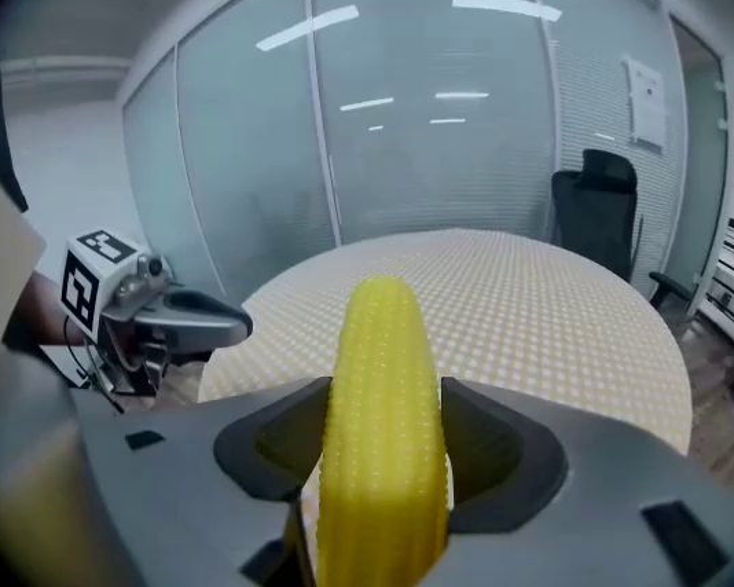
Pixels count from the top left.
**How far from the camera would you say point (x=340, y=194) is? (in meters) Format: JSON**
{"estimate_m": 0.960}

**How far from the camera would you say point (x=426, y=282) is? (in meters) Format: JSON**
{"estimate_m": 0.470}

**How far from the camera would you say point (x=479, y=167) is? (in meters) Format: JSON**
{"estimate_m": 0.737}

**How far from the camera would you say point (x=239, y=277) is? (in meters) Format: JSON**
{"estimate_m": 1.415}

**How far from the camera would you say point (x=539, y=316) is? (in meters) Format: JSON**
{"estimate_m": 0.295}

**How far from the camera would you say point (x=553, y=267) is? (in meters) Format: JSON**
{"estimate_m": 0.425}

